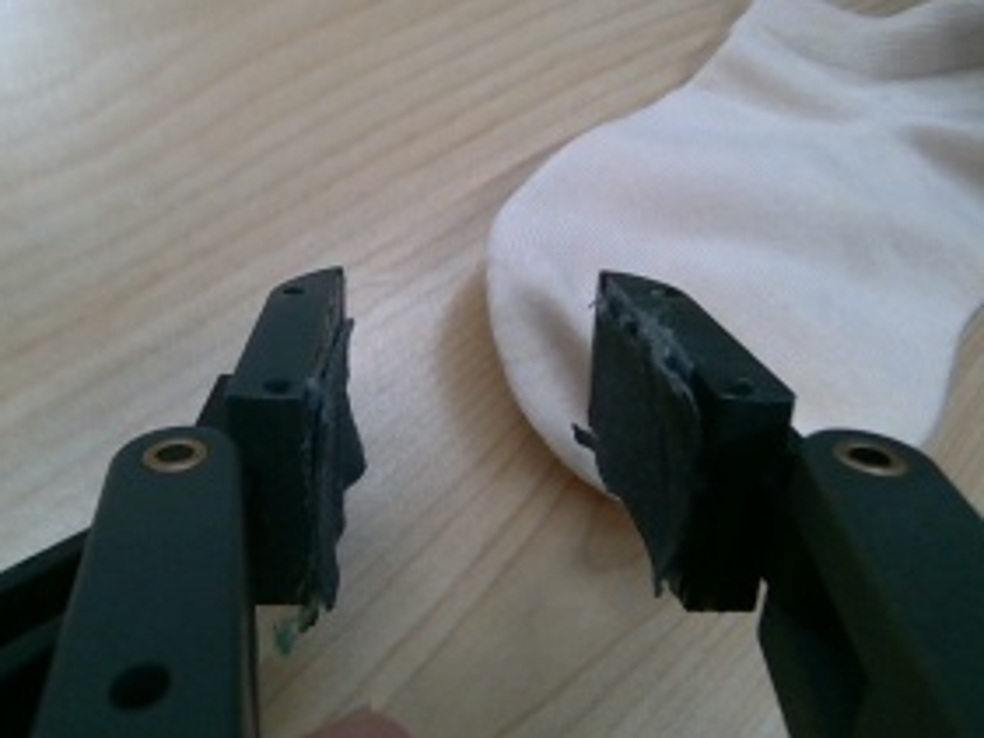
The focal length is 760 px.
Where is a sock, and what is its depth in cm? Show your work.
Pixel: (835, 187)
Edge pixels: (673, 93), (937, 411)
Apparent size = √((937 - 673)² + (411 - 93)²) = 413 px
Actual size ≈ 8.9 cm
Distance = focal length × actual size / apparent size = 760 × 8.9 / 413 = 16.4 cm
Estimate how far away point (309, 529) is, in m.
0.077
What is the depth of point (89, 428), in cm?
11.2
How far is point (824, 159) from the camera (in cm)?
17.2
